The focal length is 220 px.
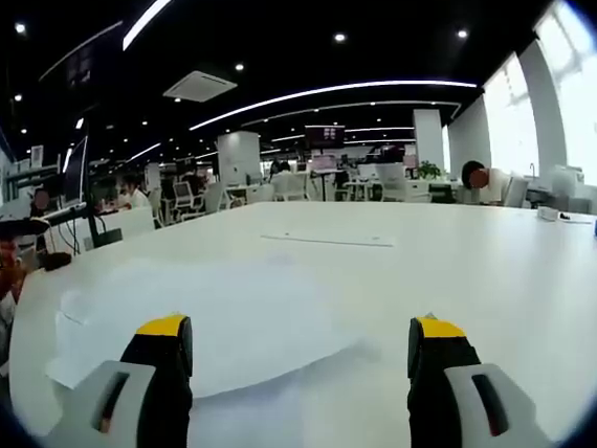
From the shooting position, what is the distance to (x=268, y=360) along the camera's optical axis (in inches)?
5.96

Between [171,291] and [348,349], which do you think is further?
[171,291]

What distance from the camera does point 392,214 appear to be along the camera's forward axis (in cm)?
67.9

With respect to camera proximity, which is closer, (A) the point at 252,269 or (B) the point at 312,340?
(B) the point at 312,340

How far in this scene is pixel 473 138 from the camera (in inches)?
141.11

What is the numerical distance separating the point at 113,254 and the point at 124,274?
18.7 centimetres

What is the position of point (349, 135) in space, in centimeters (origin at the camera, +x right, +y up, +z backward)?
(134.3, 234.5, -541.1)

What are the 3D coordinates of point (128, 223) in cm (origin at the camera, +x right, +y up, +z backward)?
(-160.1, 0.1, -162.4)

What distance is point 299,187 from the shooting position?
3809 millimetres

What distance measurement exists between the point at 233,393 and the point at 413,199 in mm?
2491

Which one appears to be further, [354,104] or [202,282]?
[354,104]

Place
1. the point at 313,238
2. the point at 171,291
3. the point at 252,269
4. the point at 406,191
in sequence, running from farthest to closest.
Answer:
the point at 406,191
the point at 313,238
the point at 252,269
the point at 171,291

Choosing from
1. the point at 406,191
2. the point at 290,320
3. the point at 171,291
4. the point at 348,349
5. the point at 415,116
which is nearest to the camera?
the point at 348,349

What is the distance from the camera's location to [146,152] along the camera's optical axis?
16.337ft

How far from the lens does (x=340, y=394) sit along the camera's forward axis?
0.113 meters

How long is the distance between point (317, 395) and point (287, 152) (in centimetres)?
567.3

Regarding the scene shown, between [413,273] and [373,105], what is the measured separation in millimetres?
5538

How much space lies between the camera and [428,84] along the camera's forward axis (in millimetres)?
3036

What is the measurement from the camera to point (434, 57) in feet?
7.566

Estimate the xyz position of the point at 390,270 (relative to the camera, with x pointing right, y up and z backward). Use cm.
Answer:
(13.2, -6.8, -29.5)

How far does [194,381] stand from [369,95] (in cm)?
539.5

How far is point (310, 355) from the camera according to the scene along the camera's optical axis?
156mm

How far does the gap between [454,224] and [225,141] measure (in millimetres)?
5667
